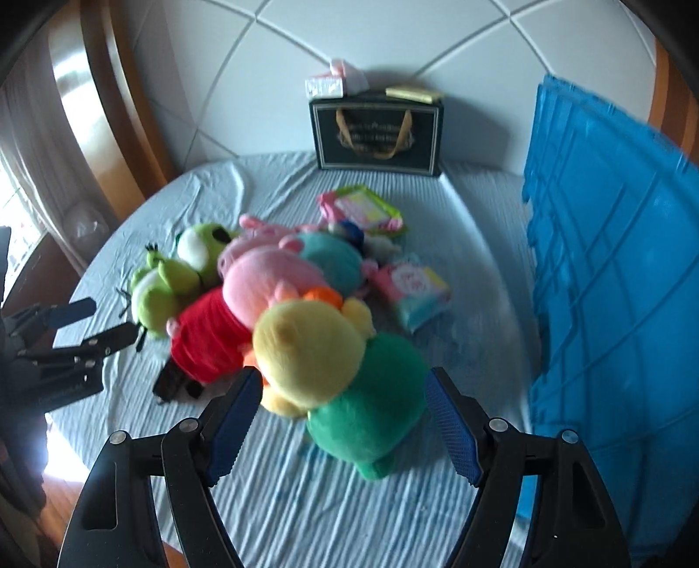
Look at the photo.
[request] Find the real distance, not the image one, between the spot at (122,213) and the spot at (497,390). Tell me briefly.
[reply] Somewhere around 136.4 centimeters.
[request] 20 centimeters: is the spot at (369,320) farther than that from the camera? (yes/no)
[reply] Yes.
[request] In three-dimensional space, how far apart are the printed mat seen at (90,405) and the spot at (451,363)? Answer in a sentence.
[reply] I can't answer that: there isn't a printed mat in the photo.
[request] Where in the image do you see a yellow-and-green plush, and how far from the camera (in centimeters)?
[reply] (345,376), 19.9 centimeters
